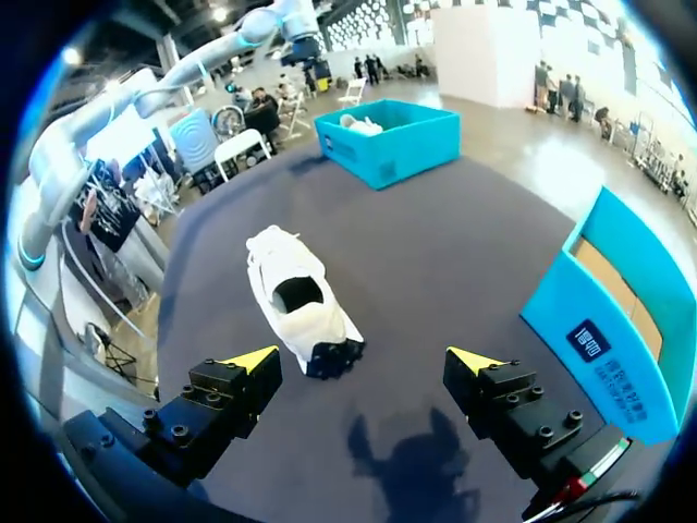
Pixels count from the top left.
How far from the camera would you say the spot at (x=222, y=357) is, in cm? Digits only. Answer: 31.4
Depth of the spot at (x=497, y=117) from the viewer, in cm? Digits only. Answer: 319.3
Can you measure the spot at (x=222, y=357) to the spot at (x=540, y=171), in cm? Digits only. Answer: 307.5
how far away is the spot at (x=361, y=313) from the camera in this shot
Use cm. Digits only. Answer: 33.4
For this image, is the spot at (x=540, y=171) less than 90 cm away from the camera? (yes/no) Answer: No.
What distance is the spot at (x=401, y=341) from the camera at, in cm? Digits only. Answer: 29.7
